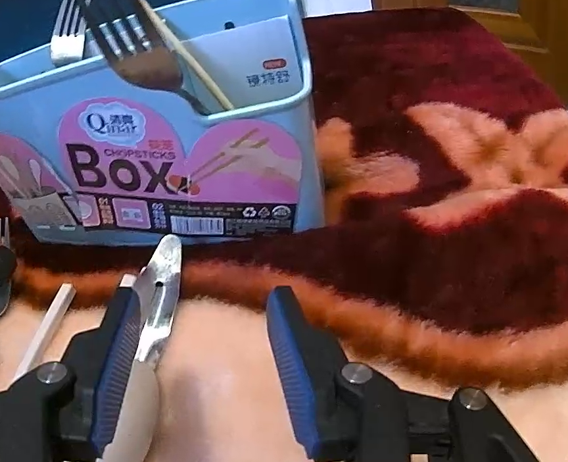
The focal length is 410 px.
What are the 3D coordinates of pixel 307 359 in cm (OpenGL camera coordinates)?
(0.6, -2.9, -8.9)

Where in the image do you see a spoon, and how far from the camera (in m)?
(127,436), 0.122 m

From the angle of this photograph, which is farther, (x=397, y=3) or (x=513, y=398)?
(x=397, y=3)

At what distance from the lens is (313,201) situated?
19.4 centimetres

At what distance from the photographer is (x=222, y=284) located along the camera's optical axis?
7.07 inches

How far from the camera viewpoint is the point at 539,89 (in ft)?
0.805

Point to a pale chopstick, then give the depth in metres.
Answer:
[48,324], 0.167 metres

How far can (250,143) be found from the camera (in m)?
0.162

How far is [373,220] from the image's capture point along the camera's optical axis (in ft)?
0.626

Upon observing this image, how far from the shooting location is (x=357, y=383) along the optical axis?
0.264 ft

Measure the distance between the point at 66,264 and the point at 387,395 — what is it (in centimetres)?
19.0

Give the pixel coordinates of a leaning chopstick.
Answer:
[180,47]

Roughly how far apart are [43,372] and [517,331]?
0.159 meters

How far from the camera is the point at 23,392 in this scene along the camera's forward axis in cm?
6.5

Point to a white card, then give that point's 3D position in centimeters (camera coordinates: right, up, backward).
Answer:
(252, 53), at (-1.3, 8.8, -18.8)

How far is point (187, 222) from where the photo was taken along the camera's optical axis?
0.635ft

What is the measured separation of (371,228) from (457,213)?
0.043 metres

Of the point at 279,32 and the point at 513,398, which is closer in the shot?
the point at 513,398

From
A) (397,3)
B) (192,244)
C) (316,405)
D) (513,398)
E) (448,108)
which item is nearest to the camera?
(316,405)

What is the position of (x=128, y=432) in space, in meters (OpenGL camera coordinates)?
(-0.051, -0.073, -0.123)

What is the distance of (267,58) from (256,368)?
5.71 inches
